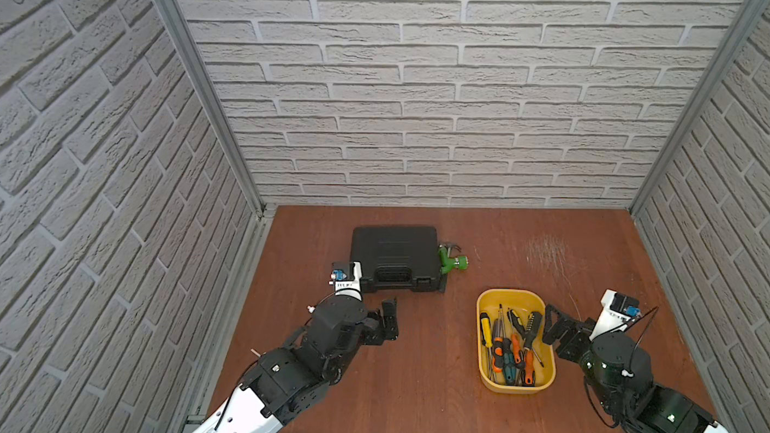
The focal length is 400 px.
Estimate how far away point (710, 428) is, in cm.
51.5
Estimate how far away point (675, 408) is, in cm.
53.4
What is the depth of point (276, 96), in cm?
98.3
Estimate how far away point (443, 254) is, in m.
1.098
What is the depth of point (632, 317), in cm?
61.3
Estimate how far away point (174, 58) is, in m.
0.859
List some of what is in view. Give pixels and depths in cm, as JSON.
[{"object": "green plastic nozzle tool", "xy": [448, 264], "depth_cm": 106.6}]
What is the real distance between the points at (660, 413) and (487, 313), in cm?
47.9
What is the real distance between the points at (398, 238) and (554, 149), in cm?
50.4
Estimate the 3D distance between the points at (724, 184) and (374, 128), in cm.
85.3
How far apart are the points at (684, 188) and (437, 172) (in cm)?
66.1
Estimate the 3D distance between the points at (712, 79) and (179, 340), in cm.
135.4
